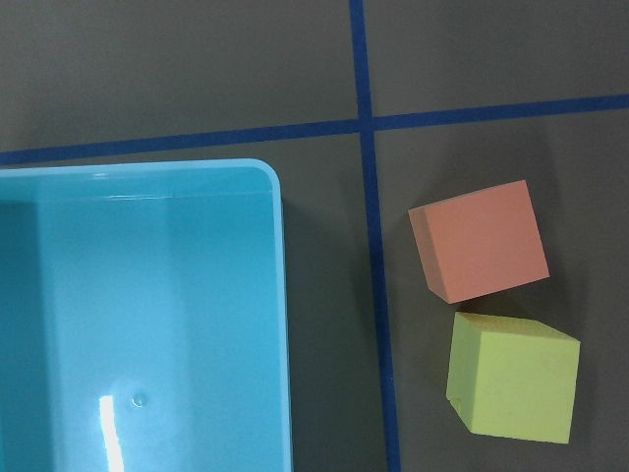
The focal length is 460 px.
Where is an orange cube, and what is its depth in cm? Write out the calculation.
Location: (479, 245)
Edges: (466, 194), (492, 292)
Size in pixels = √((492 - 466)² + (292 - 194)²) = 101 px
Physical size ≈ 6.2 cm
Distance from the camera = focal length × physical size / size in pixels = 460 × 6.2 / 101 = 28.2 cm
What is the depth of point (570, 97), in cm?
32.4
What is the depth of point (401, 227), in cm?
33.2
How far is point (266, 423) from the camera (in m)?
0.34
